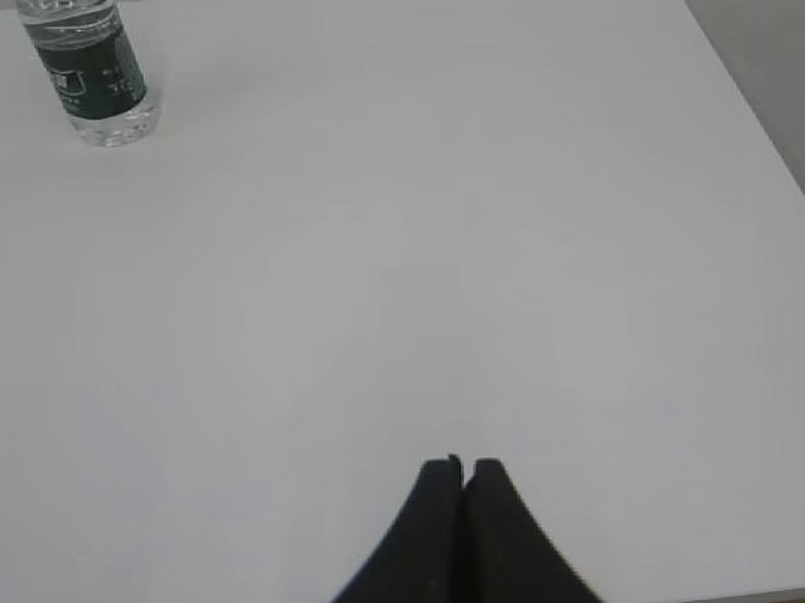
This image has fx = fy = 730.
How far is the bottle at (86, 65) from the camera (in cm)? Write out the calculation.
Actual size ≈ 5.7 cm
Edge pixels: (52, 80), (130, 47)
Apparent size = √((130 − 52)² + (80 − 47)²) = 85 px
Distance from the camera = focal length × actual size ÷ apparent size = 730 × 5.7 ÷ 85 = 49.0 cm
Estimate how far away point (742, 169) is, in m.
0.525
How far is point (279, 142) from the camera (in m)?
0.549
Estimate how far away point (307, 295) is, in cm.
45.4
